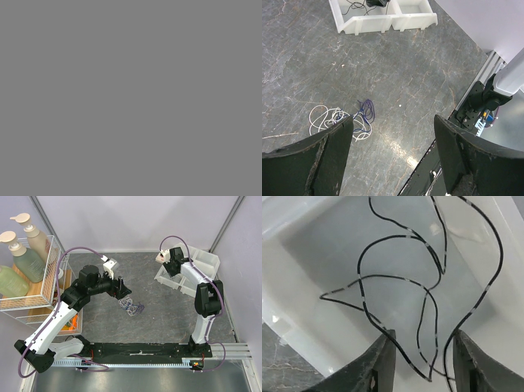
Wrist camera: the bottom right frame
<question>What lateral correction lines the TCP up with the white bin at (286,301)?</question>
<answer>6.7 cm to the left.</answer>
